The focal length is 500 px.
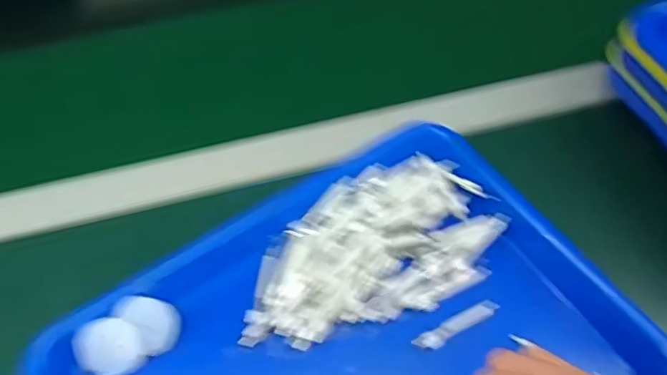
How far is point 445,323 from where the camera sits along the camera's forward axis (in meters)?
0.323

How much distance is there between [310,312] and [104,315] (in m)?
0.126

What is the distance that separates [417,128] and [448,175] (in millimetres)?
43

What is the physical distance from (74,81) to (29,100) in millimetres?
75

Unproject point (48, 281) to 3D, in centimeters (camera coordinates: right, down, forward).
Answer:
(-28.2, 9.3, 49.7)

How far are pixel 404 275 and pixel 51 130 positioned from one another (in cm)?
65.7

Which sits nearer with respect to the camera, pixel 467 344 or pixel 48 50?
pixel 467 344

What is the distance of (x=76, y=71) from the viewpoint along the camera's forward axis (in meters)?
0.788

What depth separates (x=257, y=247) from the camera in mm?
350

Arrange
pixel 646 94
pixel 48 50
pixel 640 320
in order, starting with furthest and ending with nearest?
1. pixel 48 50
2. pixel 646 94
3. pixel 640 320

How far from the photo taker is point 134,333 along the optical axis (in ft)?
1.012

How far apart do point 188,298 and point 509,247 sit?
0.721 feet

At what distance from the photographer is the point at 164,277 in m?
0.326

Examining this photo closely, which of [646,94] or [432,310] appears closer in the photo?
[432,310]

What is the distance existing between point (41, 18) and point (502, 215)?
71.2 centimetres

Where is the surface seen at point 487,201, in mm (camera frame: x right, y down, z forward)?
(111, 10, 362)

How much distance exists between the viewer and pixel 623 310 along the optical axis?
1.012 ft

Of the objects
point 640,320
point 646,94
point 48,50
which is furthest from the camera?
point 48,50

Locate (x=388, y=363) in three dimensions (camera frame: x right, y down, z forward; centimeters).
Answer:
(3.5, 11.2, 31.9)

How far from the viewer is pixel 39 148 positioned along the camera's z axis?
751 mm

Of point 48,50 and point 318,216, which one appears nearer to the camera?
point 318,216

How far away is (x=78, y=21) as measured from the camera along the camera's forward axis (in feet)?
2.544

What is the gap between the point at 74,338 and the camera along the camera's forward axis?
11.87 inches
